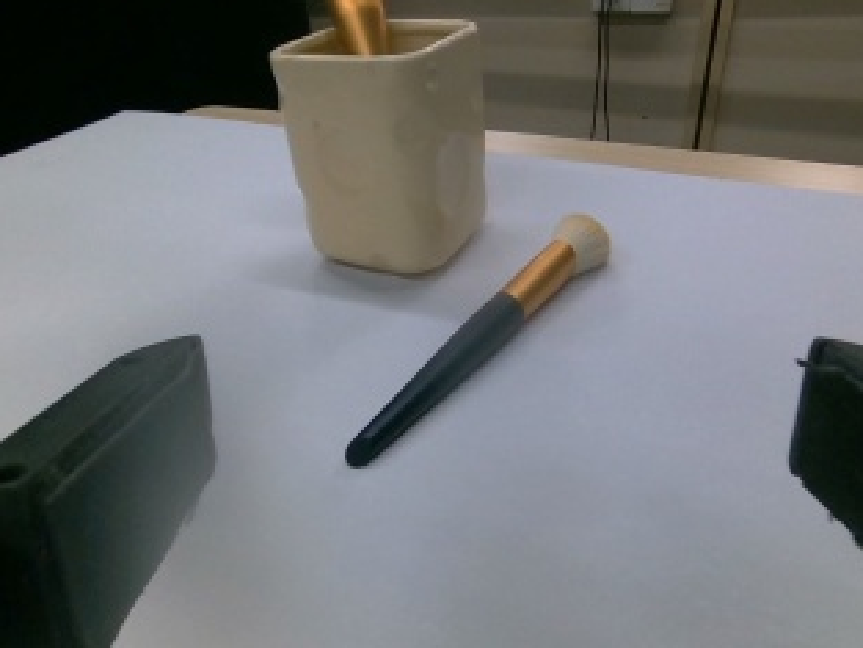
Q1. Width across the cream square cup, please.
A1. 9.4 cm

